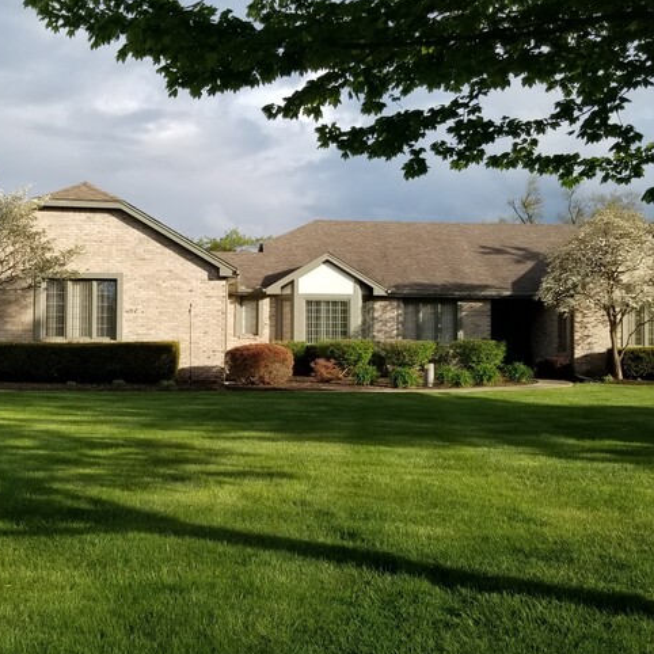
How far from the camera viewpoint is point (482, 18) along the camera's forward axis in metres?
4.40

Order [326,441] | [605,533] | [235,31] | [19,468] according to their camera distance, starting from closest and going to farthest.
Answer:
[235,31]
[605,533]
[19,468]
[326,441]

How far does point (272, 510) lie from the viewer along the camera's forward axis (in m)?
6.32

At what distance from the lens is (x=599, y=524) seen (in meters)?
5.92

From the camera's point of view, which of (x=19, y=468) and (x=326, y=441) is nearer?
(x=19, y=468)

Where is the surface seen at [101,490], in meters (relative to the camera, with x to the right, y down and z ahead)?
(-2.15, 1.56, 7.10)

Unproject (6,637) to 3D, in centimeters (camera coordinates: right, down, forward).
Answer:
(-160, 155, 370)

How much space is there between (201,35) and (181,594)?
3.07m

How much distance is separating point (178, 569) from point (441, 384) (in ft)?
64.0

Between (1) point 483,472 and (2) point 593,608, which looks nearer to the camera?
(2) point 593,608

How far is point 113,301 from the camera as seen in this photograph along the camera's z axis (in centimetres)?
2499

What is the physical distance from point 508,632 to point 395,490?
134 inches

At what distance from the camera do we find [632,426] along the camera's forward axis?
12583 millimetres

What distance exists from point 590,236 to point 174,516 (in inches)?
928

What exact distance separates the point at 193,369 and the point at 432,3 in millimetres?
21459

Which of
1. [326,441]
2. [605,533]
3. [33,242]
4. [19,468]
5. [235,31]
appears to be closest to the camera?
[235,31]

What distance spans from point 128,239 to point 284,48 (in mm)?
21889

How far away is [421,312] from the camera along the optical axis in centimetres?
2902

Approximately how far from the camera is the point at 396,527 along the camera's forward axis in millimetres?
5772

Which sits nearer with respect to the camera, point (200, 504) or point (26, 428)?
point (200, 504)

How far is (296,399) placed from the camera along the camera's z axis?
59.8ft

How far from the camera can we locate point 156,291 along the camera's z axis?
81.9 ft

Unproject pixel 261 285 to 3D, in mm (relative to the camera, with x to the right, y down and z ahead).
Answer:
(-2535, -1586, 28927)
